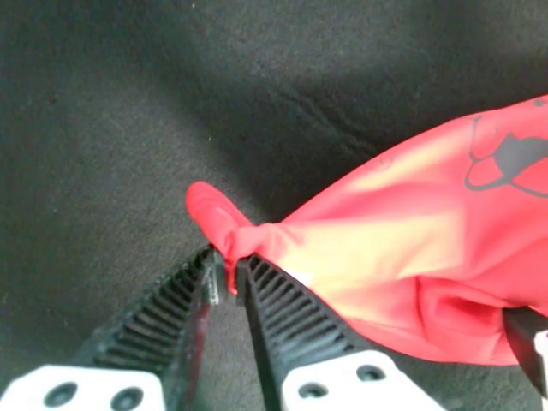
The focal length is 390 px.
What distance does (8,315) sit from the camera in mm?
211

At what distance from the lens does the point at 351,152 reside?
173mm

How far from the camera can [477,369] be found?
0.164 m

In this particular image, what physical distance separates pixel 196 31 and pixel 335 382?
0.171 m

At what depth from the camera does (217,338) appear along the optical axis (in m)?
0.186

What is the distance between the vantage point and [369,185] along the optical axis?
150mm

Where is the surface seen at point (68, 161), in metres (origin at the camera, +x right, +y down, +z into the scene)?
(-0.107, -0.023, 0.202)

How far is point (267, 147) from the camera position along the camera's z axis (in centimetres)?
18.1

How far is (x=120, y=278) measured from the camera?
7.78 inches

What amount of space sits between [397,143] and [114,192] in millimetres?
140

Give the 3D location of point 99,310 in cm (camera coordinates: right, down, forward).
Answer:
(-9.0, 5.4, 20.0)

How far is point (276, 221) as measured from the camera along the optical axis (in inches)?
7.10

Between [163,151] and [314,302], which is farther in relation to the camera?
[163,151]

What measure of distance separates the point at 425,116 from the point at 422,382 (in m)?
0.115

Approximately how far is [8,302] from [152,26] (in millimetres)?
165

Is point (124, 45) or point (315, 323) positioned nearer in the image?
point (315, 323)
